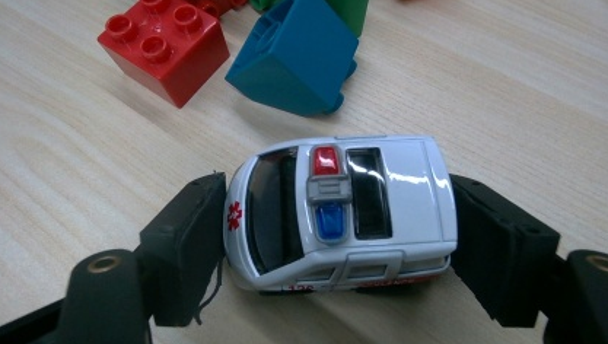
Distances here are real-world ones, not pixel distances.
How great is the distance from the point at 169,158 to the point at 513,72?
0.462 feet

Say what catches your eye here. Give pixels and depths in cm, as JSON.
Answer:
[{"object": "red block", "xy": [166, 45], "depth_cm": 10.5}, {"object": "table", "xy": [85, 172], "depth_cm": 11.4}, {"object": "teal block", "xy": [293, 59], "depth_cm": 9.9}, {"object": "white toy ambulance", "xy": [341, 212], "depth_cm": 6.7}]

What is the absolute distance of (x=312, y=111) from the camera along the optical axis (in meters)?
0.12

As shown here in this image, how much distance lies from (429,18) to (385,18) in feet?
0.06

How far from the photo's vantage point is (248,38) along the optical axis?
12.3 cm

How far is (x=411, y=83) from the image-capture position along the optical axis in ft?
0.42

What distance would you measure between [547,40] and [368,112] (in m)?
0.09

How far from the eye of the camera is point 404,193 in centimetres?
7.1

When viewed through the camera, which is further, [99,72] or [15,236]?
[99,72]

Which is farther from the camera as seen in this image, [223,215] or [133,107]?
[133,107]

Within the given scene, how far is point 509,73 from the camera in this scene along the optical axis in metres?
0.13

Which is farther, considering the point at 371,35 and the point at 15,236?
the point at 371,35

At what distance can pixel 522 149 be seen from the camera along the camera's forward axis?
11.7cm

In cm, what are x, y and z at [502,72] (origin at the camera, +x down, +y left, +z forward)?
(-4.1, -8.1, 12.9)

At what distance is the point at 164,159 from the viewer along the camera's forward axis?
11.6 centimetres

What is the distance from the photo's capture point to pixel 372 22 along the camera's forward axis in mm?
139

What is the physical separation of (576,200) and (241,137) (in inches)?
4.79

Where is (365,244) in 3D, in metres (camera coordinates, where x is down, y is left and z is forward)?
(0.015, -0.013, 0.068)
